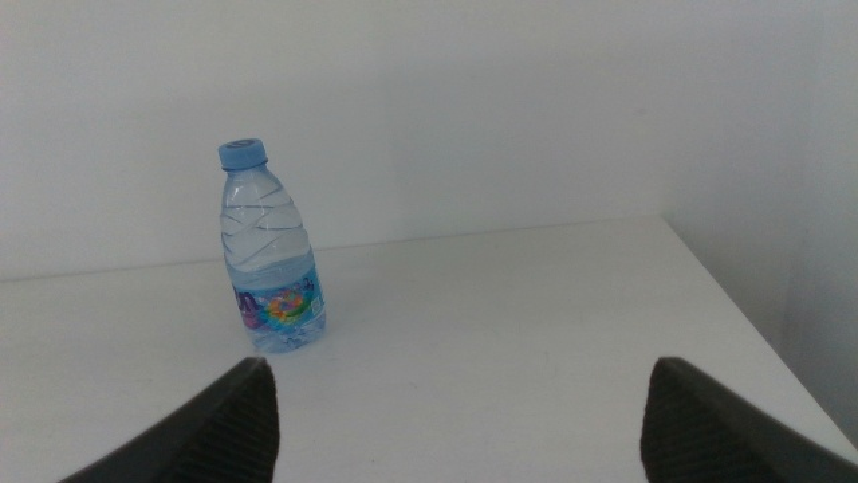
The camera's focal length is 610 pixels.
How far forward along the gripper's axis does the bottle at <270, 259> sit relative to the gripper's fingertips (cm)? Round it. 31 centimeters.
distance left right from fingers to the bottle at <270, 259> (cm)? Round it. Left by 12 centimeters.
